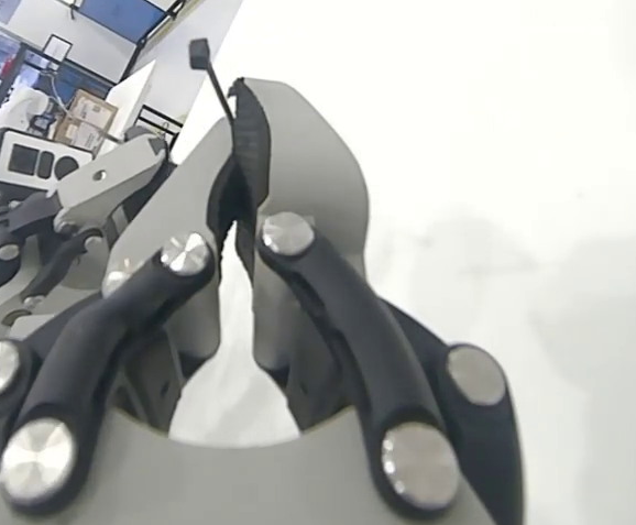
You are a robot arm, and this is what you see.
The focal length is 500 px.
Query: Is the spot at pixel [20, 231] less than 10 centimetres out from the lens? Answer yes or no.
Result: no
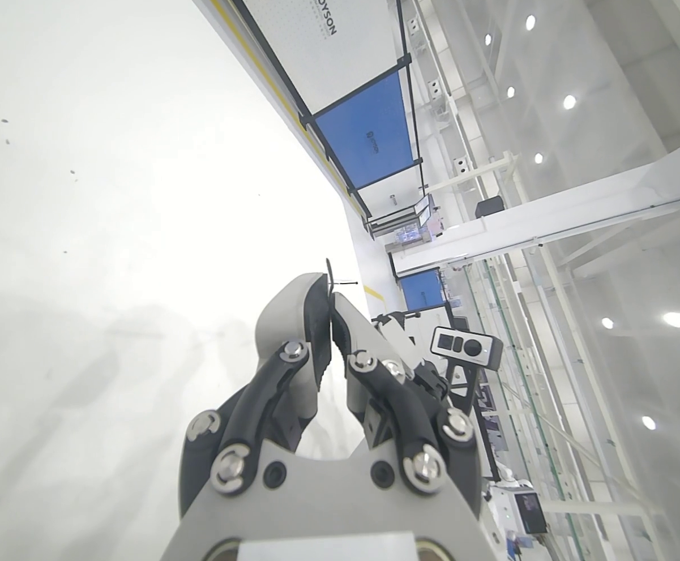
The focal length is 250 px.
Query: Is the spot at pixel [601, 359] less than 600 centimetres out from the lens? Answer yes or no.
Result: yes
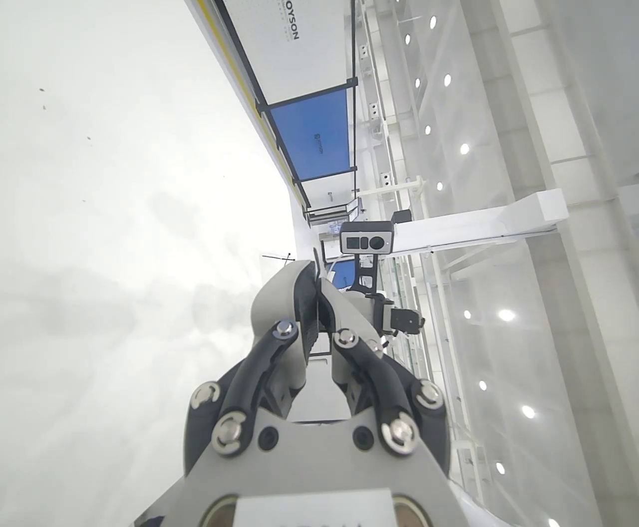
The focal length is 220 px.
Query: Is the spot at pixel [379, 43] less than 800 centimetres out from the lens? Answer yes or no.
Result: yes
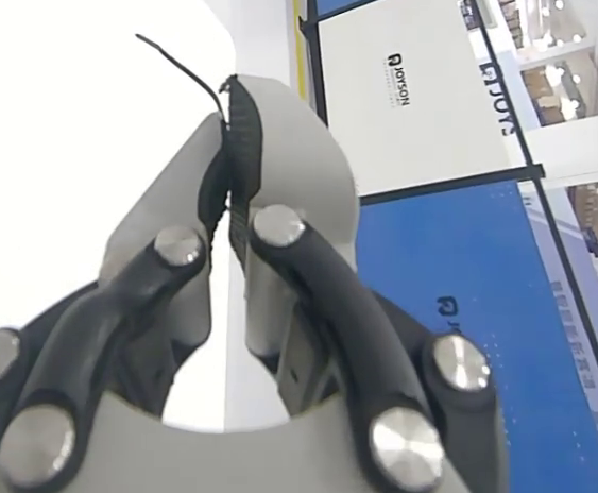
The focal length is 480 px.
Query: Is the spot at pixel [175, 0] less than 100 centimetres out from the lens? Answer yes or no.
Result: yes
